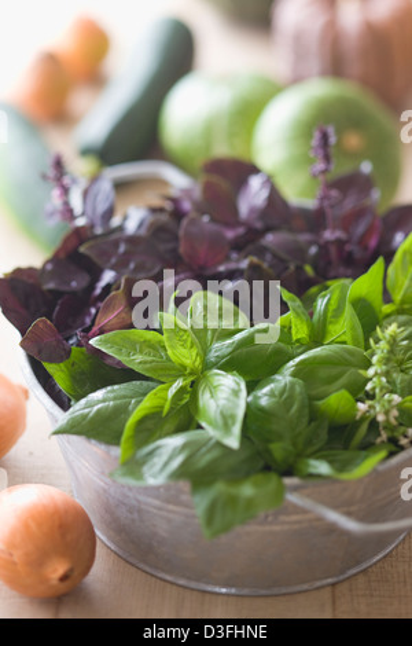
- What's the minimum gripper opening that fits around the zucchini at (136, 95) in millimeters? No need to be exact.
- About 56 mm.
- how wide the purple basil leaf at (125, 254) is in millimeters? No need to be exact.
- About 26 mm.
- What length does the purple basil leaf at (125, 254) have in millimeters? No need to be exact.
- About 54 mm.
